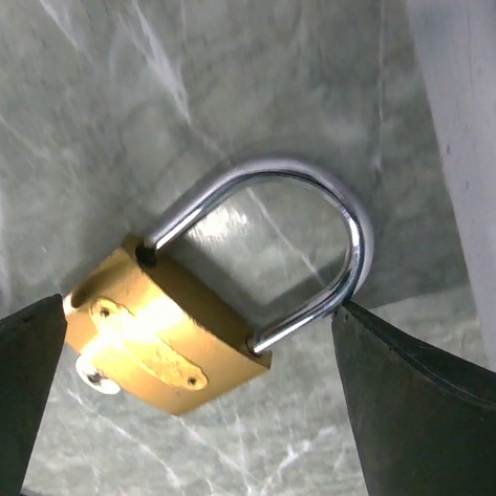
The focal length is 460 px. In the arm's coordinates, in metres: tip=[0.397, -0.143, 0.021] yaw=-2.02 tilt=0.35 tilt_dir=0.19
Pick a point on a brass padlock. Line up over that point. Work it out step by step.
Brass padlock: pixel (160, 338)
Where the gripper would land: (196, 306)
Error right in the image ≈ -0.010 m
Error up in the image ≈ -0.007 m
Image right, in the arm's axes = (cos(yaw), sin(yaw)) = (cos(-2.02), sin(-2.02)) = (-0.434, -0.901)
Image up, in the arm's axes = (-sin(yaw), cos(yaw)) = (0.901, -0.434)
Move = error right · image right + error up · image up = -0.010 · (-0.434, -0.901) + (-0.007) · (0.901, -0.434) = (-0.002, 0.012) m
Goal = tip + move = (0.397, -0.143) + (-0.002, 0.012) = (0.395, -0.131) m
Distance to move = √((-0.002)² + 0.012²) = 0.012 m
Lined up already (within 0.02 m)? 0.012 < 0.02, so yes
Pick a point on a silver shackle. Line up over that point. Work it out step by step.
Silver shackle: pixel (213, 189)
Where the gripper would land: (196, 306)
Error right in the image ≈ 0.004 m
Error up in the image ≈ 0.038 m
Image right, in the arm's axes = (cos(yaw), sin(yaw)) = (cos(-2.02), sin(-2.02)) = (-0.434, -0.901)
Image up, in the arm's axes = (-sin(yaw), cos(yaw)) = (0.901, -0.434)
Move = error right · image right + error up · image up = 0.004 · (-0.434, -0.901) + 0.038 · (0.901, -0.434) = (0.033, -0.020) m
Goal = tip + move = (0.397, -0.143) + (0.033, -0.020) = (0.430, -0.163) m
Distance to move = √(0.033² + (-0.020)²) = 0.039 m
Lined up already (within 0.02 m)? 0.039 ≥ 0.02, so no
